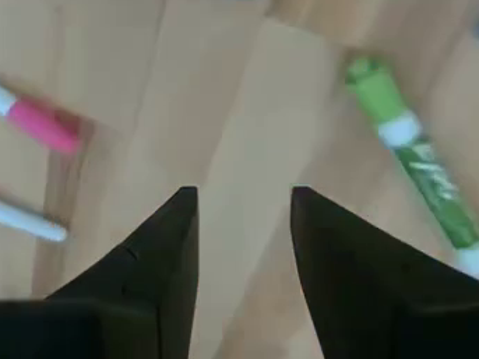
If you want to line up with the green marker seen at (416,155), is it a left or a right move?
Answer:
right
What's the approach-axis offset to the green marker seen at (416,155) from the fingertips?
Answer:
8.1 cm
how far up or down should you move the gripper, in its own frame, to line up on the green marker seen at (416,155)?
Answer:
down 2.5 cm
